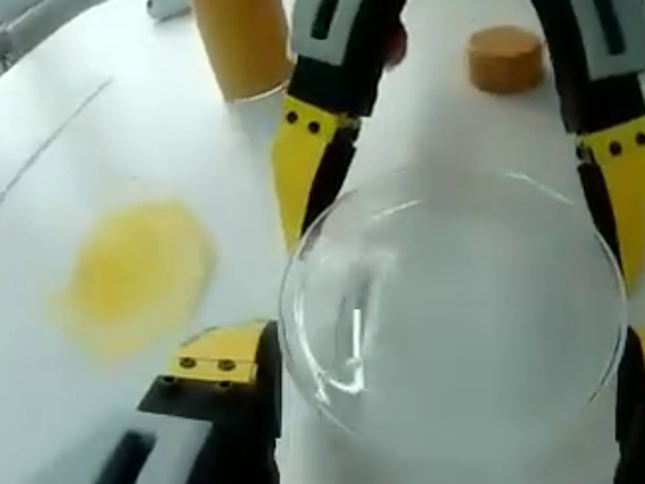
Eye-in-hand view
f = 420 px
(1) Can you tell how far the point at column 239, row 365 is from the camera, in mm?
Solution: Estimated at 96 millimeters.
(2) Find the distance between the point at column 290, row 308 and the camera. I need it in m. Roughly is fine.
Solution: Looks like 0.16 meters.
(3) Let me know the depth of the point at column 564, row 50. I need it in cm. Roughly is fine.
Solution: It's 10 centimeters away.
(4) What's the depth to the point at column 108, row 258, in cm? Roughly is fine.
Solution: Its depth is about 22 centimeters.
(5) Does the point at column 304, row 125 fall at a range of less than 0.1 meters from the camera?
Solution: no
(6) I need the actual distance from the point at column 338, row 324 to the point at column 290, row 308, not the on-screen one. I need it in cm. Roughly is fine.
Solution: I'd say 2 centimeters.
